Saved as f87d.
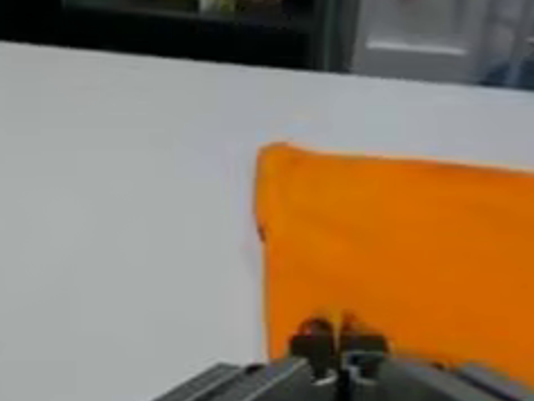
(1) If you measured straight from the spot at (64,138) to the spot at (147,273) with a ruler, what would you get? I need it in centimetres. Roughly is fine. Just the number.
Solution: 14
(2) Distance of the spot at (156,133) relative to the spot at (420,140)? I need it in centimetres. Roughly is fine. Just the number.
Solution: 18
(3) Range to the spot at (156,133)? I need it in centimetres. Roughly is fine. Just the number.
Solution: 48
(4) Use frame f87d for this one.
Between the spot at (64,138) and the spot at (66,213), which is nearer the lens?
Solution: spot at (66,213)
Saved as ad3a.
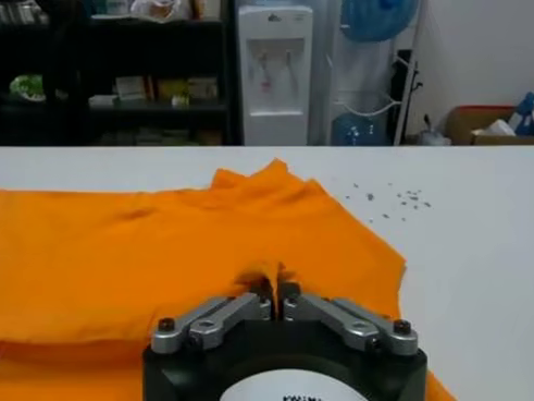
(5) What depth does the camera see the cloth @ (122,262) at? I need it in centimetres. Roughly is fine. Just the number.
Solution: 37
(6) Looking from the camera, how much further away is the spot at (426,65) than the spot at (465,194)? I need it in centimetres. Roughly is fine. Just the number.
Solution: 141
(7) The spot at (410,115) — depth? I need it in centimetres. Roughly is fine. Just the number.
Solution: 200
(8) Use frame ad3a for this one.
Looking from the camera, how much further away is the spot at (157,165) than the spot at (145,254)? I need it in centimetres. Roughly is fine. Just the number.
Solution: 17
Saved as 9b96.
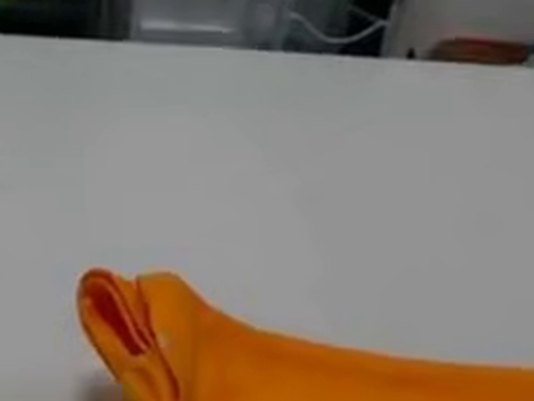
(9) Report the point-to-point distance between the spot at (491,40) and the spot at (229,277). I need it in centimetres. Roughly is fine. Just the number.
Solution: 237
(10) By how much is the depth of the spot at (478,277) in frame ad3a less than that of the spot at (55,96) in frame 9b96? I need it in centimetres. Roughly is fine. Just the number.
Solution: 16
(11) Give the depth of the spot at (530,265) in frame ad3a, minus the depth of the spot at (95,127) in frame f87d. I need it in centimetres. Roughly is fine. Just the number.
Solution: -12
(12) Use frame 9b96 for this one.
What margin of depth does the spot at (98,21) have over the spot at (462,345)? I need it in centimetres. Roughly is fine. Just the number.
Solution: 135
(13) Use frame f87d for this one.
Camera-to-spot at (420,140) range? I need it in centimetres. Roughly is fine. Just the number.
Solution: 51
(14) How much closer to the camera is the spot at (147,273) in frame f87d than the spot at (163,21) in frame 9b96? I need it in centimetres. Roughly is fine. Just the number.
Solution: 135
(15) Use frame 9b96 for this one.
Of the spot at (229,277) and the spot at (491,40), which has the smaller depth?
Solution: spot at (229,277)
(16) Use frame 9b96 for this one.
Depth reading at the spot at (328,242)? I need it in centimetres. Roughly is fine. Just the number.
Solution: 43
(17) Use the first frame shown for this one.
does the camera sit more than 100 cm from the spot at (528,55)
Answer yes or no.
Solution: yes
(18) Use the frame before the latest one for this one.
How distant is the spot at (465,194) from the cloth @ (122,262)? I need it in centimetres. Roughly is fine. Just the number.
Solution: 43
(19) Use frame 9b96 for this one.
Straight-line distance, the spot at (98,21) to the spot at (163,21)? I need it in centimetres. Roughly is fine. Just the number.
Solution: 17
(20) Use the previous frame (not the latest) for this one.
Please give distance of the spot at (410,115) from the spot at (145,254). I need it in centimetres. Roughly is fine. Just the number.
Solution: 194
